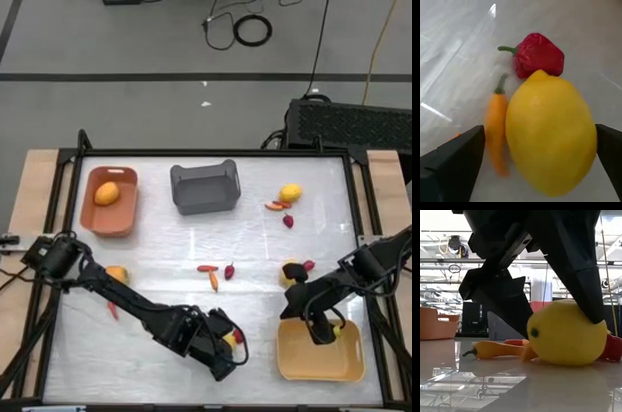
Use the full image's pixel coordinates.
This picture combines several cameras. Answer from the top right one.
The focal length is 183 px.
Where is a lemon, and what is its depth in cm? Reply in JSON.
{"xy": [550, 132], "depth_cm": 8.4}
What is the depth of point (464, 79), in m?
0.12
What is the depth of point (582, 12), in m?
0.15
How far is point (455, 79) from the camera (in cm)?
12.0
